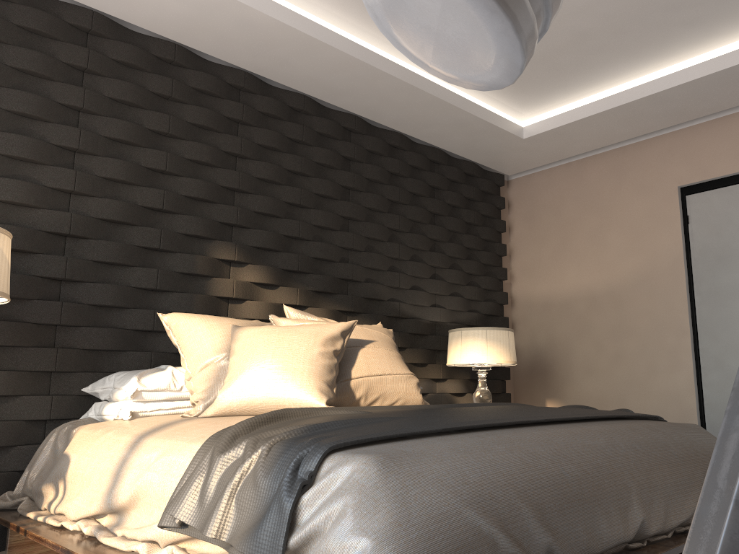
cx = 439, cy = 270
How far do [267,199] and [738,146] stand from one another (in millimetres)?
3005

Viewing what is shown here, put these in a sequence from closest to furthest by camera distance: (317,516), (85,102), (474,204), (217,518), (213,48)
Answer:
1. (317,516)
2. (217,518)
3. (85,102)
4. (213,48)
5. (474,204)

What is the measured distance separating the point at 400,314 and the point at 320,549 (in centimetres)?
299

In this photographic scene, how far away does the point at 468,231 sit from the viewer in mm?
4908

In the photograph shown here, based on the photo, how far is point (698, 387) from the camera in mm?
4157

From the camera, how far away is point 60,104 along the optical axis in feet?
9.41

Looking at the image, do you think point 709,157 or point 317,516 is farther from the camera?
point 709,157

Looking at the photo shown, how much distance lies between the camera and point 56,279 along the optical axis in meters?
2.78

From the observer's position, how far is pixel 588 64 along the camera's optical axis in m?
3.92

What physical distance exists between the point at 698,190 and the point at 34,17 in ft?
12.9

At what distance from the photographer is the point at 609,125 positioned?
4.37 metres

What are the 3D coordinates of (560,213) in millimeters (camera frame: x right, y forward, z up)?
(964, 5053, 452)

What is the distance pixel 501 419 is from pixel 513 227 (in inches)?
144

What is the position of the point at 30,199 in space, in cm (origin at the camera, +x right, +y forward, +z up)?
(-174, 271, 30)

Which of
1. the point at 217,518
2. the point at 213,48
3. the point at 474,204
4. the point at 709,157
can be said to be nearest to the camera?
the point at 217,518

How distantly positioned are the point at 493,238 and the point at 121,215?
284 centimetres

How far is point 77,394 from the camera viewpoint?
9.03 feet

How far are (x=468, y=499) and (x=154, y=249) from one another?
2385 mm

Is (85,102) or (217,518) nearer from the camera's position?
(217,518)

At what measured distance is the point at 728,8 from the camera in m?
3.35

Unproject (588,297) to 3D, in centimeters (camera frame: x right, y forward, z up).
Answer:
(112, 478, -20)

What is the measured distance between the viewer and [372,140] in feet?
13.9

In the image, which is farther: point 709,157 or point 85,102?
point 709,157
